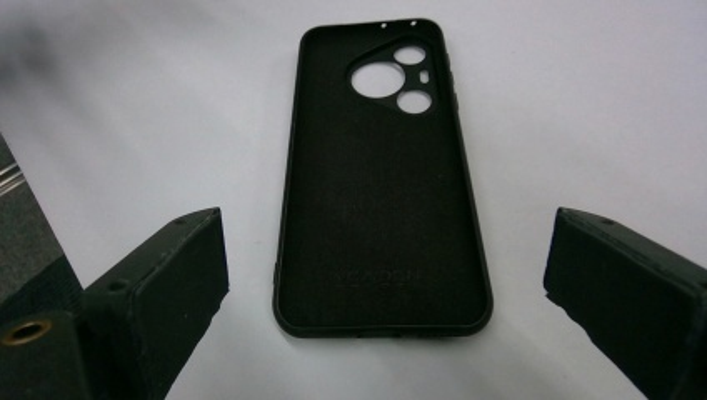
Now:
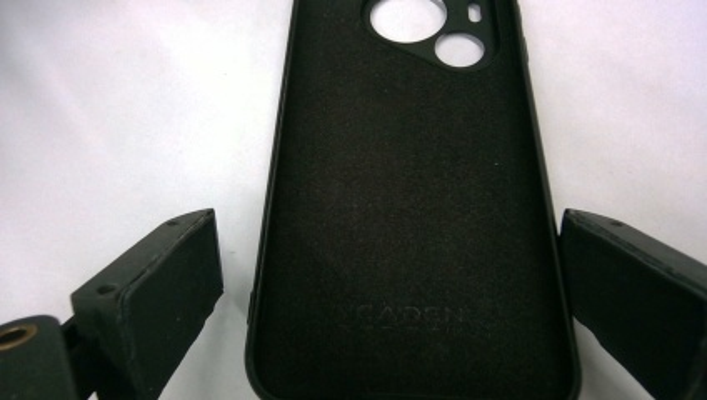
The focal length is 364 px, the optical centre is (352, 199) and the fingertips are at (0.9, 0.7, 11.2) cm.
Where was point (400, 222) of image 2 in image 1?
[375, 216]
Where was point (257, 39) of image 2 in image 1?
[270, 95]
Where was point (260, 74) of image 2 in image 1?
[274, 120]
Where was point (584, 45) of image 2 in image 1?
[499, 98]
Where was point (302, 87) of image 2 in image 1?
[305, 129]
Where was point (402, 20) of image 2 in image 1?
[374, 82]
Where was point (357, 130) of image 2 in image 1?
[344, 157]
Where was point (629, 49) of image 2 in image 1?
[529, 99]
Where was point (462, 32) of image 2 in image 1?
[416, 89]
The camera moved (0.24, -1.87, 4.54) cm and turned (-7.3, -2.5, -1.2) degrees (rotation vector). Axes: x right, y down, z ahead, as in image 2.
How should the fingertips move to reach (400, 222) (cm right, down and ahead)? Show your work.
Match in image 1: (375, 216)
Lens distortion: small
Without the rotation = (375, 216) rotated by (7.3, 2.5, 1.2) degrees = (391, 170)
Disparity in y = 170 − 222 = -52 px
Pixels from centre = 170 − 199 = -29 px
Depth = (focal length × move down − pixels from centre × move ahead) / disparity = (364 × (-1.87) − (-29) × 4.54) / (-52) = (-680.68 − (-131.66)) / (-52) = -549.02 / (-52) = 10.6 cm
Right of the camera = (x − centre x) × depth / focal length = (400 − 352) × 10.6 / 364 = 1.4 cm
Down from the camera = (y − centre y) × depth / focal length = (222 − 199) × 10.6 / 364 = 0.7 cm
Offset = (right, down, depth) − fingertips = (1.4, 0.7, 10.6) − (0.9, 0.7, 11.2) = (0.5, 0.0, -0.6) cm
Between the fingers? yes
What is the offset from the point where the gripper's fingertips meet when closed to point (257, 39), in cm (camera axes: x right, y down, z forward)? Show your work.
Match in image 1: (270, 95)
Lens distortion: small
Without the rotation = (270, 95) rotated by (7.3, 2.5, 1.2) degrees = (286, 42)
Disparity in x = 286 − 257 = 29 px
Pixels from centre = 286 − 352 = -66 px
Depth = (focal length × move right − pixels from centre × move ahead) / disparity = (364 × 0.24 − (-66) × 4.54) / 29 = (87.36 − (-299.64)) / 29 = 387 / 29 = 13.3 cm
Right of the camera = (x − centre x) × depth / focal length = (257 − 352) × 13.3 / 364 = -3.5 cm
Down from the camera = (y − centre y) × depth / focal length = (39 − 199) × 13.3 / 364 = -5.8 cm
Offset = (right, down, depth) − fingertips = (-3.5, -5.8, 13.3) − (0.9, 0.7, 11.2) = (-4.4, -6.5, 2.1) cm
Between the fingers? no
